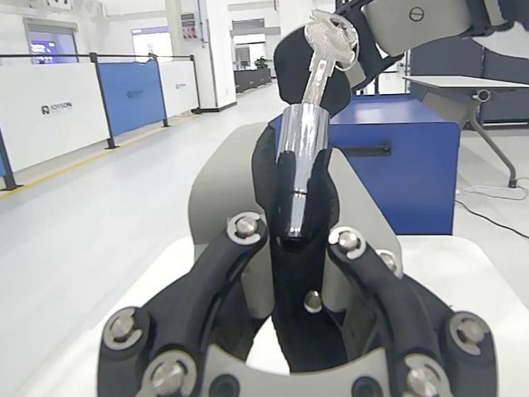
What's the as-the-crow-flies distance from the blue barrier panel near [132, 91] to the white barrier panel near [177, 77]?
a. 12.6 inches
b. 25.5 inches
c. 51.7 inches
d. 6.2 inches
c.
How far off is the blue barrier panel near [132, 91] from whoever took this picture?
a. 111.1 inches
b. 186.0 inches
b.
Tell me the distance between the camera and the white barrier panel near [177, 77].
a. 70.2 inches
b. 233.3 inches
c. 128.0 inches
b.
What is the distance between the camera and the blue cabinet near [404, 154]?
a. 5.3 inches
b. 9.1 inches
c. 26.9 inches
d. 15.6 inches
c.
